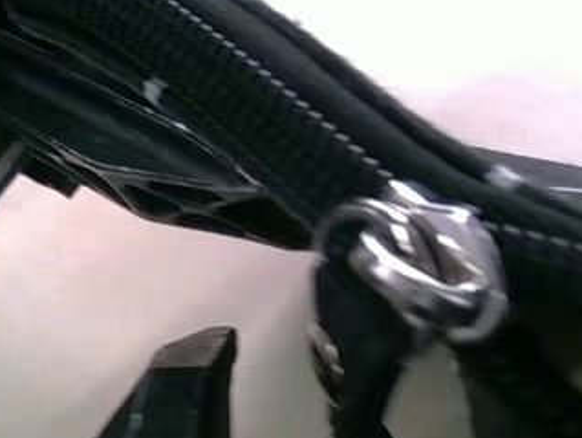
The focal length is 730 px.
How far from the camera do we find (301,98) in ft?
0.219

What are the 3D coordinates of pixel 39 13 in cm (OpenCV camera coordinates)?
(-3.2, -2.6, 9.4)

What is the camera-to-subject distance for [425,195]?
0.209 feet

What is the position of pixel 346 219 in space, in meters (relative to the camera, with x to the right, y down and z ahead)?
(0.005, 0.000, 0.063)

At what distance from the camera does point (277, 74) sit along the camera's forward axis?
6.7 centimetres

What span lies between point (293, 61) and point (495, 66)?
147 mm

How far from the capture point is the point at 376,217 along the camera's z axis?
61mm

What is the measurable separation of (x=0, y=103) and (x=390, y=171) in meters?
0.066

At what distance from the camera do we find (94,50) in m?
0.090

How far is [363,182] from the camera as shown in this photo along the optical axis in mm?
64

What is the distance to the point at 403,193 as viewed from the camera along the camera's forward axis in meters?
0.063

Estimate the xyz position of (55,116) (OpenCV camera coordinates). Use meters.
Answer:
(-0.033, -0.014, 0.103)

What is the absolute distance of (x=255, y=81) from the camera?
75 millimetres

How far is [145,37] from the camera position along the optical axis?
80 mm

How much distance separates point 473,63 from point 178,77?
0.145 m
